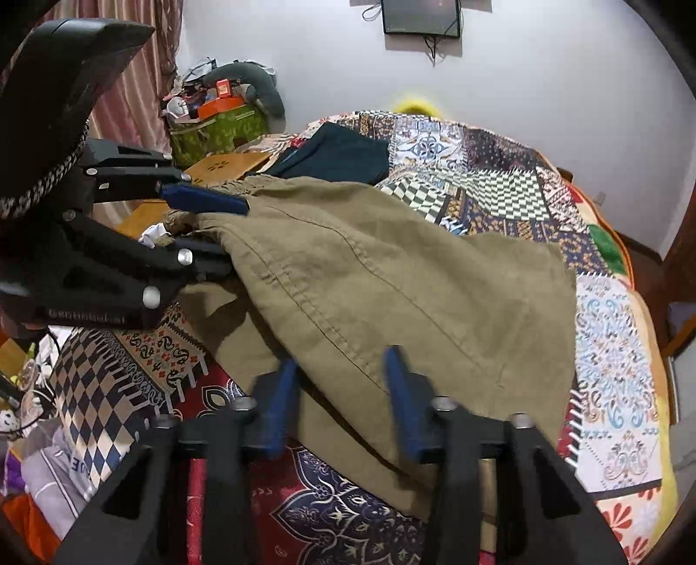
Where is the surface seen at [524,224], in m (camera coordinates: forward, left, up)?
(0.370, -0.314, 0.108)

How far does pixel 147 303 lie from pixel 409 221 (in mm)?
188

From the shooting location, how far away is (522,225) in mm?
371

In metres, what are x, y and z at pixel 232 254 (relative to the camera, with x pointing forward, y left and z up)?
(0.123, 0.052, 0.016)

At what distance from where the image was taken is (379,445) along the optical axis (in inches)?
3.70

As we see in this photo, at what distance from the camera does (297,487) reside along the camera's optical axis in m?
0.091

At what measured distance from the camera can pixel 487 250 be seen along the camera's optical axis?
0.911ft

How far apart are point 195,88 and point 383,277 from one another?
209.9cm

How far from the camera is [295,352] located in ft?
0.365

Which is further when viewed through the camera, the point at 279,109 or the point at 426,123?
the point at 279,109

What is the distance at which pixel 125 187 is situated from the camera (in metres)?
0.107

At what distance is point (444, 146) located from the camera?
1.982 feet

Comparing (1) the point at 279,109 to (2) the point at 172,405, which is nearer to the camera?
(2) the point at 172,405

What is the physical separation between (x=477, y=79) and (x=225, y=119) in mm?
1437

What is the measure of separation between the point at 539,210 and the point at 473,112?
1159 millimetres

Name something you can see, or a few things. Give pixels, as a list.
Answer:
- wall screen (419, 17)

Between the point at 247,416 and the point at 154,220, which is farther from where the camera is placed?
the point at 154,220

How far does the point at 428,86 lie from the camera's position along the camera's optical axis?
1.112 m
